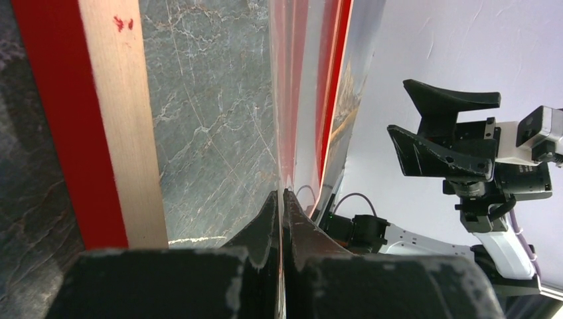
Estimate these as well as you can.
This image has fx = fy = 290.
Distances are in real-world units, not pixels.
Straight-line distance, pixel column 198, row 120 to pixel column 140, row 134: 0.051 m.
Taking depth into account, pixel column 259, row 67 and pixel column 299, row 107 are 0.123 m apart.
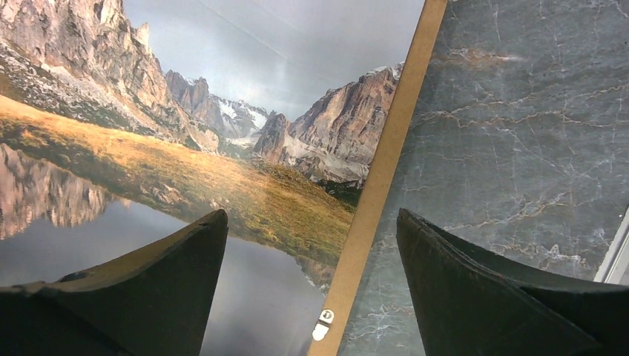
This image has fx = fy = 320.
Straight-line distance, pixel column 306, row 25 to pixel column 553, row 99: 0.138 m.
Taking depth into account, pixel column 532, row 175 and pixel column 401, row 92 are 0.095 m apart.
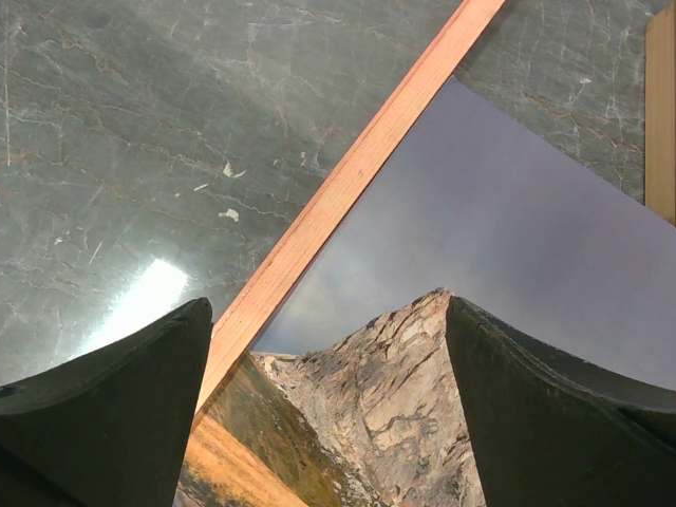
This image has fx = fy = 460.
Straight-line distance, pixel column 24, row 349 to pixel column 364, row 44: 0.249 m.
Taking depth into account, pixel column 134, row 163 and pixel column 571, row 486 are 0.244 m apart.
